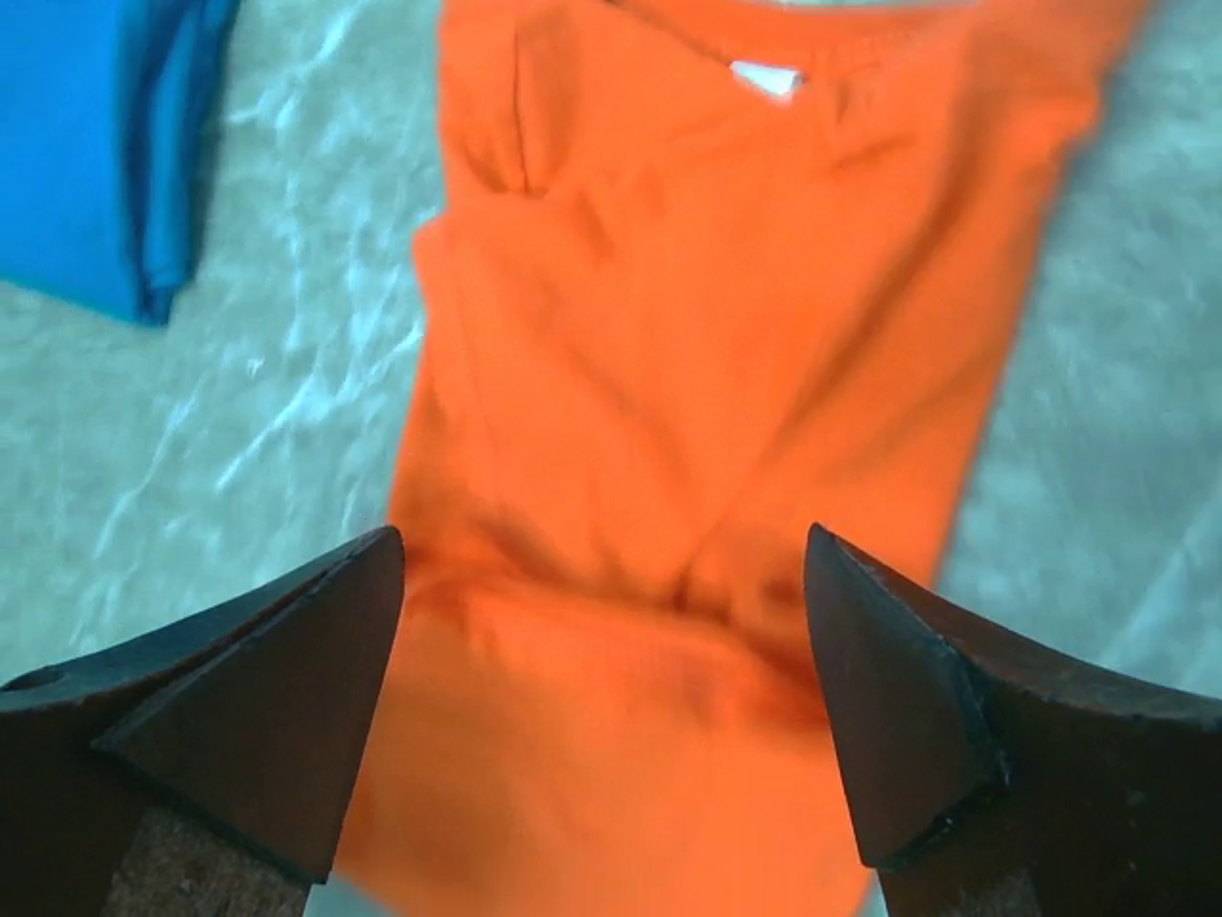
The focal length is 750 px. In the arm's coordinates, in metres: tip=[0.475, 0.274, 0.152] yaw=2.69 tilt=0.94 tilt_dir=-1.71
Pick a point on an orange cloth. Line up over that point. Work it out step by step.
Orange cloth: pixel (722, 304)
Going straight down, the gripper lands at: (749, 508)
Offset right in the image: about -0.009 m
Offset up in the image: about 0.070 m
Image right, in the arm's axes = (cos(yaw), sin(yaw)) = (cos(2.69), sin(2.69)) = (-0.900, 0.436)
Image up, in the arm's axes = (-sin(yaw), cos(yaw)) = (-0.436, -0.900)
Move = offset right * image right + offset up * image up = -0.009 * (-0.900, 0.436) + 0.070 * (-0.436, -0.900) = (-0.022, -0.067) m
Goal = tip + move = (0.475, 0.274) + (-0.022, -0.067) = (0.453, 0.207) m
Length of the move = sqrt((-0.022)^2 + (-0.067)^2) = 0.071 m
Already lined up (within 0.02 m)? 0.071 >= 0.02, so no
